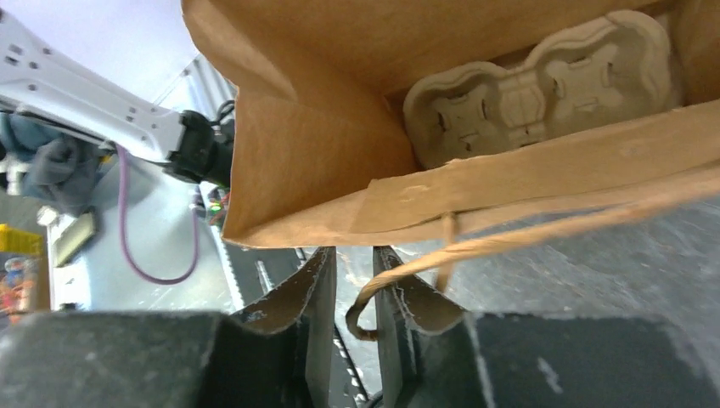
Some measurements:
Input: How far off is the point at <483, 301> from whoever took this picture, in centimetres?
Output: 37.3 centimetres
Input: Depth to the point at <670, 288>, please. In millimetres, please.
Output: 306 millimetres
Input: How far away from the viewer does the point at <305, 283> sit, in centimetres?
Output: 9.6 centimetres
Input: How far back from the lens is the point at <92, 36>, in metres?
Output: 0.629 metres
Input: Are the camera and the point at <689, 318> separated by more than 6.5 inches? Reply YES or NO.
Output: YES
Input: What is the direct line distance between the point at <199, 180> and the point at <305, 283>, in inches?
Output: 18.7 inches
